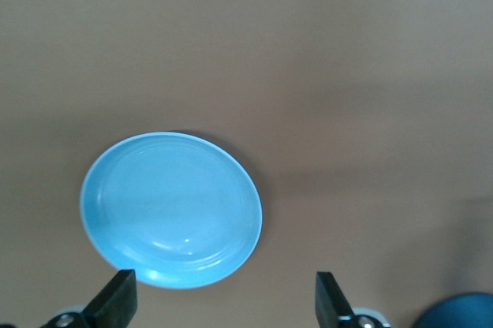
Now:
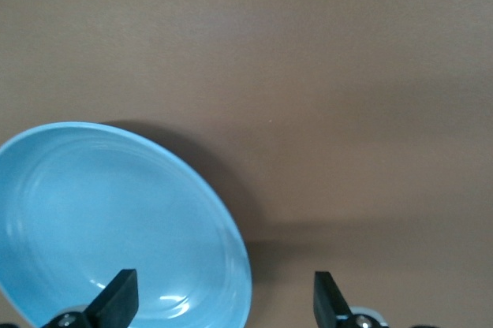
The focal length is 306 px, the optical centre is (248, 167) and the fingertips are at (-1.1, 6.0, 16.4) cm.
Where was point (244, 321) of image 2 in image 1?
[256, 240]
